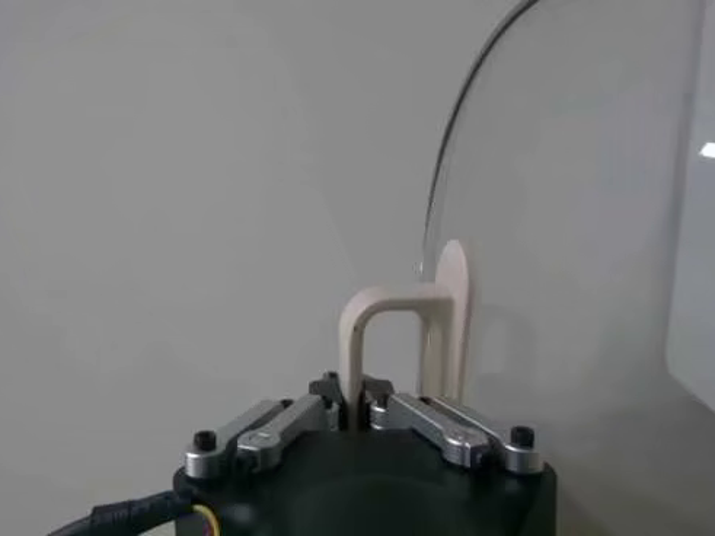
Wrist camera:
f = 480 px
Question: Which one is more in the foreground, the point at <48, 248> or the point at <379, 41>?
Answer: point at <379, 41>

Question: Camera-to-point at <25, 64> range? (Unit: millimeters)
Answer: 574

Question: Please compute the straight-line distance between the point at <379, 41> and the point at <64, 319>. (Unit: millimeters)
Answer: 570

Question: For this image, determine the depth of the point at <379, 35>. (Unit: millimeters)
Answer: 544

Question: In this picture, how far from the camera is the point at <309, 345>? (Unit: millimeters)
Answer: 658

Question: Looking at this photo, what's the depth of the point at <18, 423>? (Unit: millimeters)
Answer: 716

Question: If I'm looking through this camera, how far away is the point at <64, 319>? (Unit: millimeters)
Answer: 662

